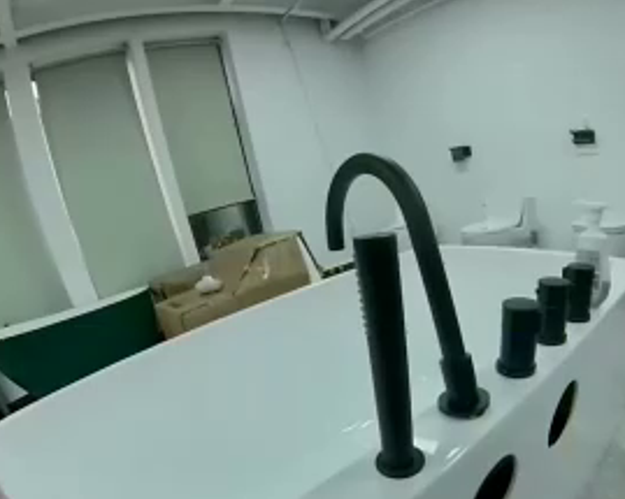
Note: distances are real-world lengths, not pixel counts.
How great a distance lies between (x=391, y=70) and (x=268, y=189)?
189.8cm

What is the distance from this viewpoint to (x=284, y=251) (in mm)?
2046

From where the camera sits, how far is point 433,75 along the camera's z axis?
11.584 ft

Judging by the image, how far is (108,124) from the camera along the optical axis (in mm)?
2990

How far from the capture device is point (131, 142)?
3087 mm

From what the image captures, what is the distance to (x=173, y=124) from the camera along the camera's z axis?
10.836ft

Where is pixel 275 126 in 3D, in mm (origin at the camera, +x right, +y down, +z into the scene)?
(-370, -1238, 3695)

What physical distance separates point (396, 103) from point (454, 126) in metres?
0.792

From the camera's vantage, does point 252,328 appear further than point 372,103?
No

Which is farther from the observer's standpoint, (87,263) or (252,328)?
(87,263)

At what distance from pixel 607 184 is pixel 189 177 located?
11.573 ft

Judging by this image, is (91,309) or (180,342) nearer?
(180,342)

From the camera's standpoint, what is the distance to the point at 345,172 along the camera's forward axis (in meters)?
0.446

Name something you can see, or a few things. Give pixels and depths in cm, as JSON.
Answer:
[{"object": "black arched faucet", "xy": [451, 328], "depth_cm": 32.3}]

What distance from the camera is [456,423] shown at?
29.3cm

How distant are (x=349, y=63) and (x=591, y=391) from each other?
4.367 meters

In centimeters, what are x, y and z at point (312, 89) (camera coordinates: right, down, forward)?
(-1.5, -172.1, 391.0)

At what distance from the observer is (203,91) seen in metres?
3.464
